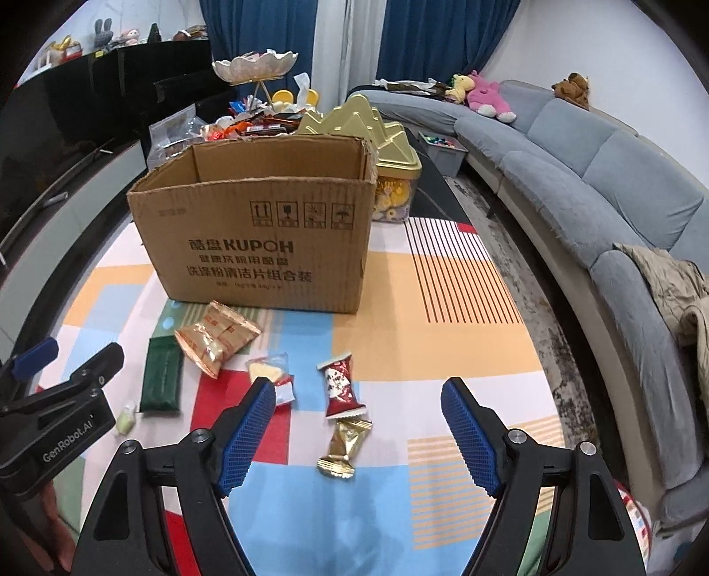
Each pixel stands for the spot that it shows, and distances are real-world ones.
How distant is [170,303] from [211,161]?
0.19 m

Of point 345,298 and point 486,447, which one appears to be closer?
point 486,447

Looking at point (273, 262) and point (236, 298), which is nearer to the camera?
point (273, 262)

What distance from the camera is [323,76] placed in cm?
172.0

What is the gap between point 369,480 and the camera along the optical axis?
0.626 ft

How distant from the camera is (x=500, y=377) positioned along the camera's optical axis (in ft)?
0.86

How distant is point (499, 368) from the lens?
10.56 inches

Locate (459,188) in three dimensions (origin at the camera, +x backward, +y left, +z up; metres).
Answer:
(-1.456, -0.606, 0.698)

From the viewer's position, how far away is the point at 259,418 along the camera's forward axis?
3.75 inches

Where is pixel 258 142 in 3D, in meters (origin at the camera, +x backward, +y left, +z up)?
(-0.273, 0.121, 0.198)

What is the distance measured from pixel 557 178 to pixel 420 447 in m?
1.06

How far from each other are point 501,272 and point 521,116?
1.58 meters

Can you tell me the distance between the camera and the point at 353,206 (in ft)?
0.64

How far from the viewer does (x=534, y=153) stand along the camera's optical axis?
3.296 ft

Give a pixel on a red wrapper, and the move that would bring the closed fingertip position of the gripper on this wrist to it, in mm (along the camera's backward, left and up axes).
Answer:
(339, 385), offset (-96, 17, -32)

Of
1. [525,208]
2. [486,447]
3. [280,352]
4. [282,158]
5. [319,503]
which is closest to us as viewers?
[486,447]

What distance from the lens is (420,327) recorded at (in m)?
0.30

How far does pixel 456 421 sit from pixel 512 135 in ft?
5.79
